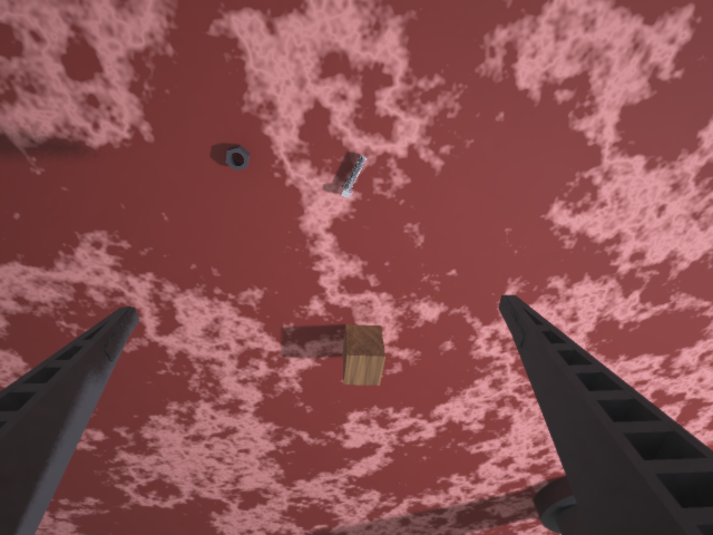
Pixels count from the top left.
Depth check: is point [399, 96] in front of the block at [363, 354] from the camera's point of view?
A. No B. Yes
B. Yes
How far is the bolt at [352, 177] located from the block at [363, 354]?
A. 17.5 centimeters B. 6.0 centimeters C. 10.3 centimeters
C. 10.3 centimeters
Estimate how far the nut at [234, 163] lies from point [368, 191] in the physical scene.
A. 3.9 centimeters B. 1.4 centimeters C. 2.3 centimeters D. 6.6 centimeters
D. 6.6 centimeters
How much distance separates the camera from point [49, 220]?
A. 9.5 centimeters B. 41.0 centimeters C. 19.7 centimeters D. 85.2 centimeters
C. 19.7 centimeters
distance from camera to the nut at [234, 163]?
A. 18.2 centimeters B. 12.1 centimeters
A. 18.2 centimeters
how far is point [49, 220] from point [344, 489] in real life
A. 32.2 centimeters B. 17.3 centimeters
A. 32.2 centimeters
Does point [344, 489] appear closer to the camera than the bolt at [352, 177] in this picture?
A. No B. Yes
A. No
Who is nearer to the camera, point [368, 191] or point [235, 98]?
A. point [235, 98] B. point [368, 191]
A. point [235, 98]
